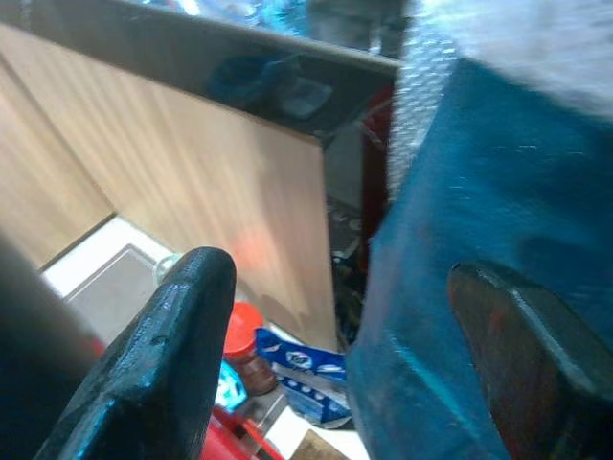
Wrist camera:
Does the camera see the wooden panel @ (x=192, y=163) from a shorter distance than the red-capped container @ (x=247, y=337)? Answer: Yes
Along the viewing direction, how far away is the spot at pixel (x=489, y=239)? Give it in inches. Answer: Approximately 7.1 inches.
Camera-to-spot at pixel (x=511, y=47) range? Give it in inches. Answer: About 5.0 inches.
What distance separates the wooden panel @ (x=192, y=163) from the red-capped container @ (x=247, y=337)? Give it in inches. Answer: The distance is about 14.2 inches.
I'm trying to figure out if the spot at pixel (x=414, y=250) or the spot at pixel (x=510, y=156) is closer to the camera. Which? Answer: That would be the spot at pixel (x=510, y=156).
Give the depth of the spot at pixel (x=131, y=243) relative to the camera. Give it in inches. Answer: 50.4 inches, roughly.
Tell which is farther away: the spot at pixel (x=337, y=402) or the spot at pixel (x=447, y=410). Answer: The more distant is the spot at pixel (x=337, y=402).
